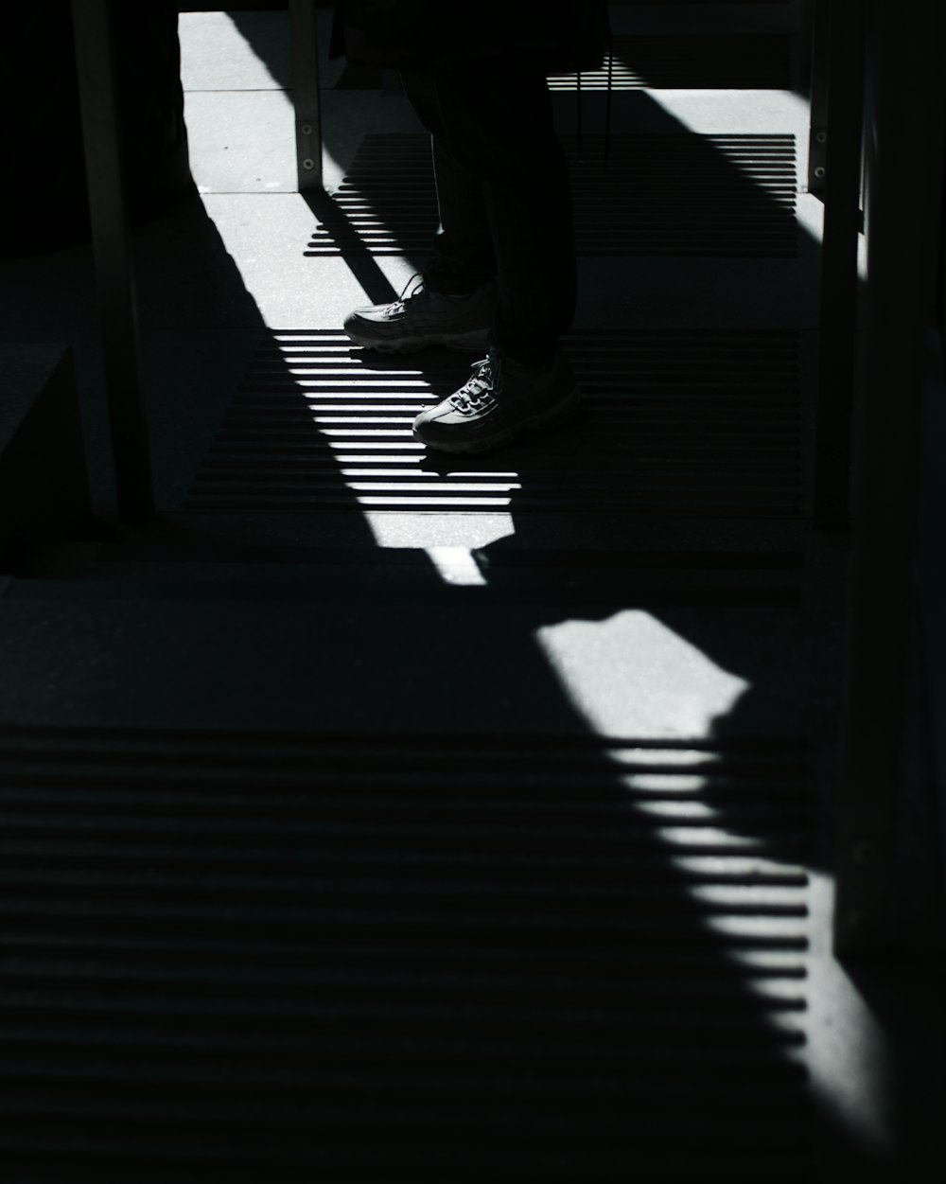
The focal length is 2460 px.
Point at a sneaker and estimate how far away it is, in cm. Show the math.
Location: (499, 405)
Endpoints: (414, 434), (573, 380)
Apparent size = sqrt((573 - 414)^2 + (434 - 380)^2) = 168 px
Real size ≈ 28.6 cm
Distance from the camera = focal length * real size / apparent size = 2460 * 28.6 / 168 = 418.8 cm
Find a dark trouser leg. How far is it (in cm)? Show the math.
Location: (509, 197)
Endpoints: (474, 64), (545, 360)
Apparent size = sqrt((545 - 474)^2 + (360 - 64)^2) = 304 px
Real size ≈ 49.2 cm
Distance from the camera = focal length * real size / apparent size = 2460 * 49.2 / 304 = 398.1 cm
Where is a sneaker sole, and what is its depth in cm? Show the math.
Location: (512, 432)
Endpoints: (428, 447), (580, 407)
Apparent size = sqrt((580 - 428)^2 + (447 - 407)^2) = 157 px
Real size ≈ 27.2 cm
Distance from the camera = focal length * real size / apparent size = 2460 * 27.2 / 157 = 426.2 cm
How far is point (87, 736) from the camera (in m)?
3.170
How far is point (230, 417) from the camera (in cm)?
437.9
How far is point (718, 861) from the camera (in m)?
3.005
